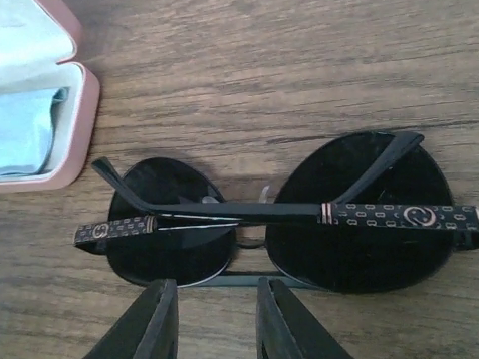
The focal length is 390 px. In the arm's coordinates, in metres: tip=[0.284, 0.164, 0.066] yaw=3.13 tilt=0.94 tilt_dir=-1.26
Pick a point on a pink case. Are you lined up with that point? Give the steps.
Pink case: pixel (21, 18)
Going straight down, the gripper lands at: (275, 315)
Offset right in the picture ≈ -0.113 m
Offset up in the picture ≈ 0.143 m
Picture right, in the arm's axes = (cos(yaw), sin(yaw)) = (cos(3.13), sin(3.13)) = (-1.000, 0.012)
Picture up, in the arm's axes = (-sin(yaw), cos(yaw)) = (-0.012, -1.000)
Move = offset right × picture right + offset up × picture up = -0.113 × (-1.000, 0.012) + 0.143 × (-0.012, -1.000) = (0.111, -0.144) m
Target = tip + move = (0.284, 0.164) + (0.111, -0.144) = (0.395, 0.020) m
Length of the move = √(0.111² + (-0.144)²) = 0.182 m
Lined up (within 0.02 m)? 0.182 ≥ 0.02, so no
